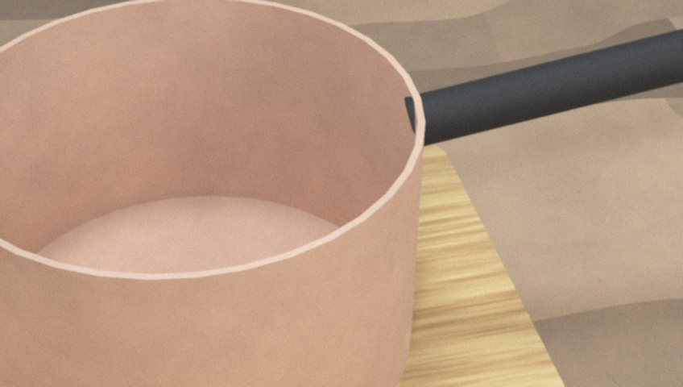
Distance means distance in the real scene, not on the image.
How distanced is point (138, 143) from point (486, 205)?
17.6cm

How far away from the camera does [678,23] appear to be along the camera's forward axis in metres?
0.90

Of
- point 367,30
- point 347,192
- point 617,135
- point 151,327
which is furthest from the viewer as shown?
point 367,30

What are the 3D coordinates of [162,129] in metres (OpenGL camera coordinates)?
(-0.087, 0.031, -0.733)

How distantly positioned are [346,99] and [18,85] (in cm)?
14.7

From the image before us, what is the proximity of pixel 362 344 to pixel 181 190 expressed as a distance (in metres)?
0.19

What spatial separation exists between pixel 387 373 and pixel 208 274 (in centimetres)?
12.8

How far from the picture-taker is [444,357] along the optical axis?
0.67 m

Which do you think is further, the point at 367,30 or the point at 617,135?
the point at 367,30

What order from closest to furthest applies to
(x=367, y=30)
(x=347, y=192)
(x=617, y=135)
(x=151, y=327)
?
(x=151, y=327) → (x=347, y=192) → (x=617, y=135) → (x=367, y=30)

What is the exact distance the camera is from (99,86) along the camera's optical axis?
2.320ft

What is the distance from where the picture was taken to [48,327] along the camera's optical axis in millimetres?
567

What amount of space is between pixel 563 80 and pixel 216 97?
181 mm

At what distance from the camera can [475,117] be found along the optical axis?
2.053ft

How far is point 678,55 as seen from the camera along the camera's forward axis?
0.62 m

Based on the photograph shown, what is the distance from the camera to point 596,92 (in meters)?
0.63

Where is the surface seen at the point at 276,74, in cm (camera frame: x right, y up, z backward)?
(-3.0, 5.6, -71.0)

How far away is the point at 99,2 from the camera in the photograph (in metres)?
0.92

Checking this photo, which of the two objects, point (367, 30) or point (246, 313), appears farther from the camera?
point (367, 30)

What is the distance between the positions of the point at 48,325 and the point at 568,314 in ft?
0.82

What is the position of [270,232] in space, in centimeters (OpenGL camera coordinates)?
(-3.5, -1.9, -73.6)

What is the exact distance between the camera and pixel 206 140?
74.0 centimetres

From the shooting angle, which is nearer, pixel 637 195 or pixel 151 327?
pixel 151 327
